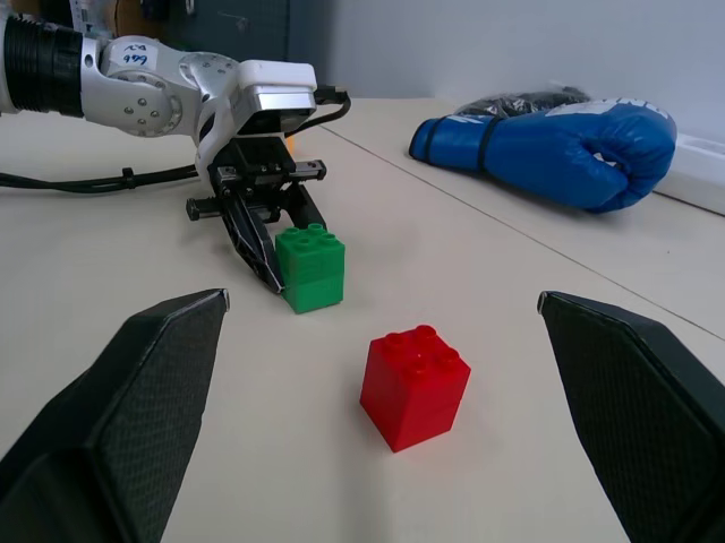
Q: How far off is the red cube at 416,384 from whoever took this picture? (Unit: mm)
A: 174 millimetres.
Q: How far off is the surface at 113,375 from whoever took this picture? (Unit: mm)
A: 61 millimetres.
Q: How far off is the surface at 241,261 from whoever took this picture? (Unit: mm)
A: 306 millimetres.
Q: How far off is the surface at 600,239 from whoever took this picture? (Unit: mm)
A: 410 millimetres.
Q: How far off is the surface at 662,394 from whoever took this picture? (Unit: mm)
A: 63 millimetres.
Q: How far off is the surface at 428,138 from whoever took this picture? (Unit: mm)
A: 551 millimetres.
